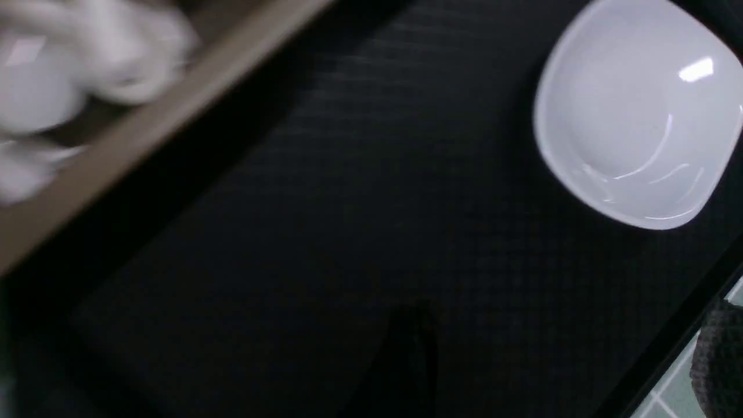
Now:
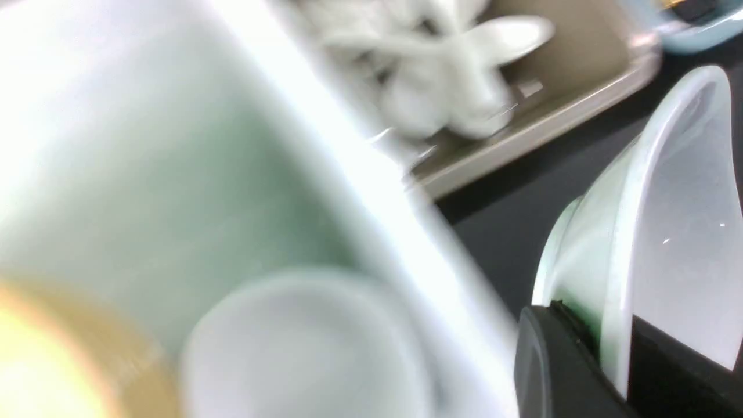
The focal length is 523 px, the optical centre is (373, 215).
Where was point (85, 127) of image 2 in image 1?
out of view
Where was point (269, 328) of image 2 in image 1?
out of view
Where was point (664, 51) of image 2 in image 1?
out of view
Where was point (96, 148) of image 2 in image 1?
out of view
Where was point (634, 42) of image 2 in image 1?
out of view
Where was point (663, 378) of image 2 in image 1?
on the gripper
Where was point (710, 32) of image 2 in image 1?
out of view
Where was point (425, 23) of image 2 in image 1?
out of view
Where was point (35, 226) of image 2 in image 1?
out of view
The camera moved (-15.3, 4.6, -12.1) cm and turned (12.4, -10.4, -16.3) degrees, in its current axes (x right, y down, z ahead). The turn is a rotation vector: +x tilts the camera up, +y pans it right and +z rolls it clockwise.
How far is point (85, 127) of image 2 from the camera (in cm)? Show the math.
Same point in image 1: out of view, so can't triangulate
Estimated depth ≈ 38.3 cm
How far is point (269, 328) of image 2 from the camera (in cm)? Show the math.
Same point in image 1: out of view, so can't triangulate
Estimated depth ≈ 29.4 cm
